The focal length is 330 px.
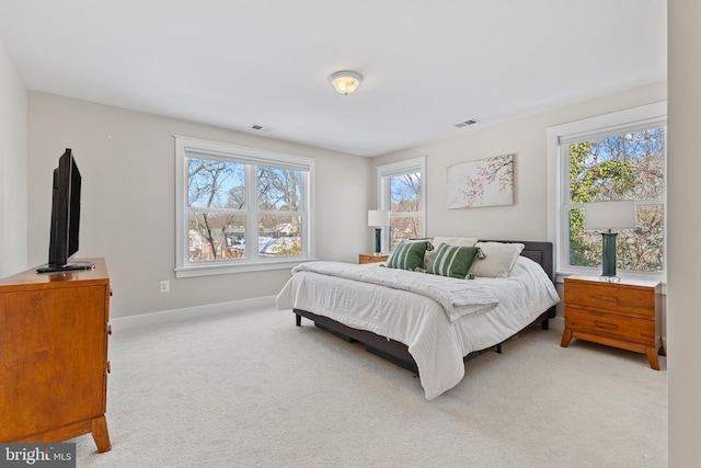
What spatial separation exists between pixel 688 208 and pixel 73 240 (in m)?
2.95

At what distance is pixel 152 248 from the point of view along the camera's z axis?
367cm

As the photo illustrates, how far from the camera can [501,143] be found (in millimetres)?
3949

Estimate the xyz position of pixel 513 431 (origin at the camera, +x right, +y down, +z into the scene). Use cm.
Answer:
(85, 103, 175)

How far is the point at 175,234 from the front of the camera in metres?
3.82

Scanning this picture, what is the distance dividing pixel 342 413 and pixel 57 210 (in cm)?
188

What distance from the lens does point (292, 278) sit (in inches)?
138

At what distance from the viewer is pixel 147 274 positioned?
3.63 metres

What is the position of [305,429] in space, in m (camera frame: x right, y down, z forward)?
(-0.24, 1.04, 1.78)

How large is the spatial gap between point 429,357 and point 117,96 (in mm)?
3590

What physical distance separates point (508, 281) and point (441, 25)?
2070 mm

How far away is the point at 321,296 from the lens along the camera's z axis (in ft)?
10.1

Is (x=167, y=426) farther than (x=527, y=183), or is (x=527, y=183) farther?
(x=527, y=183)

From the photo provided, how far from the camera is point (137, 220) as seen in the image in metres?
3.57

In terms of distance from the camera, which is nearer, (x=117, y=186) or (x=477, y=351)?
(x=477, y=351)

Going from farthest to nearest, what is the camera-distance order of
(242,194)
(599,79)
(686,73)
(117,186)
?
(242,194)
(117,186)
(599,79)
(686,73)

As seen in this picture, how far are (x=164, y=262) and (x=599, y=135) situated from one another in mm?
4729

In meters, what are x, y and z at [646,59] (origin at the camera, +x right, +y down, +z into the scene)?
(2.21, -1.30, 2.49)

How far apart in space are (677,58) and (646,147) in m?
3.08

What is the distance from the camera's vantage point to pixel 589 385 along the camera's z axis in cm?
224

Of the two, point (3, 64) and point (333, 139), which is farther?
point (333, 139)

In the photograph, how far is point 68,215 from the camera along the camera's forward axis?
1.75 meters

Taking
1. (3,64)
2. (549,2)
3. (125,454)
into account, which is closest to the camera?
(125,454)
